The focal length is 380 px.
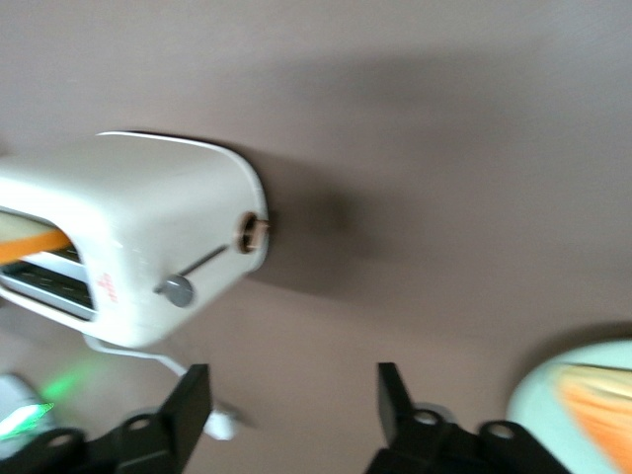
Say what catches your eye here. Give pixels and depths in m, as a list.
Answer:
- toaster [139, 232]: 0.249 m

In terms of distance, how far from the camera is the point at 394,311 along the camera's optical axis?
0.367 metres

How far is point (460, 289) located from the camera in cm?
33.0

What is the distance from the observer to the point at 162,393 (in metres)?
0.619

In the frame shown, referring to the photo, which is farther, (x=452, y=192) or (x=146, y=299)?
(x=452, y=192)

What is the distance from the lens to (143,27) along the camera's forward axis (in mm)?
360

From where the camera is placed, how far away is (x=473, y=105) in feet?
0.888

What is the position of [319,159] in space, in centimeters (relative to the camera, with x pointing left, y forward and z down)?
(0.1, 33.8, -6.9)

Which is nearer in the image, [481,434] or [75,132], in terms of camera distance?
[481,434]

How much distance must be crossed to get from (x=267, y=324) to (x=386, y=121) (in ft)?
0.887

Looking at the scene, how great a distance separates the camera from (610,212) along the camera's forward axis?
26.1cm

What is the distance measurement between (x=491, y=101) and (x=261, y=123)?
0.193m

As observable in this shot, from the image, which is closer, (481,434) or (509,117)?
(481,434)

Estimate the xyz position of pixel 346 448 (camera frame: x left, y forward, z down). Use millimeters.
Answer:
(-32, 478, 267)

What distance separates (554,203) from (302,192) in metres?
0.205

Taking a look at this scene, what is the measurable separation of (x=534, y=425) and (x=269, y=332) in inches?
11.17

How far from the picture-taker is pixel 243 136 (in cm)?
36.1

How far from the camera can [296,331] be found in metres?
0.433
